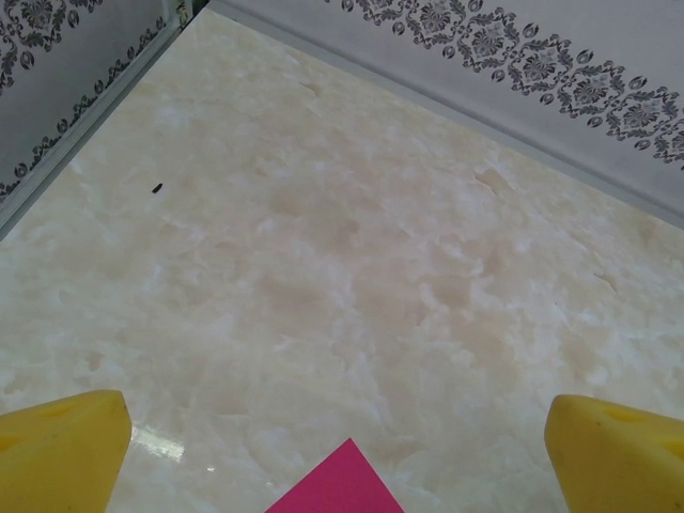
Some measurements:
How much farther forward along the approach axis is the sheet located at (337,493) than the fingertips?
Close to 12.7 cm.
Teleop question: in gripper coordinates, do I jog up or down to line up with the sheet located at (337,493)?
Move down.
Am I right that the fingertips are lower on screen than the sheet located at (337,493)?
No.
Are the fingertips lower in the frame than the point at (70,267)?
Yes.
